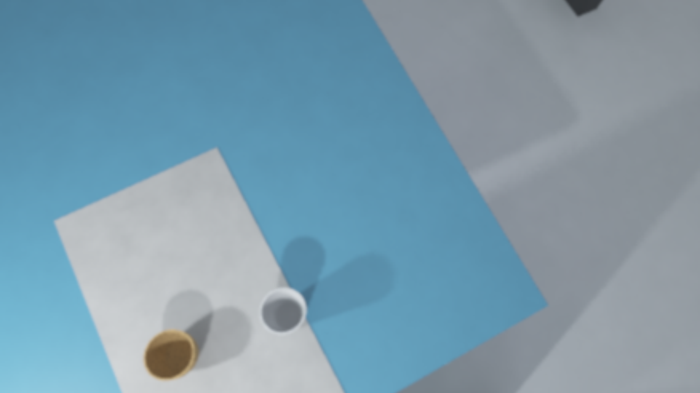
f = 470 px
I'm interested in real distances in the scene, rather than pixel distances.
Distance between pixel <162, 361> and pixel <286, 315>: 22.6 cm
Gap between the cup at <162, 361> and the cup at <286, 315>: 12.0 cm
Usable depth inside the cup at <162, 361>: 6.0 cm
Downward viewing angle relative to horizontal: 70 deg
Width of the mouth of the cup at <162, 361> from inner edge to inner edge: 7.6 cm
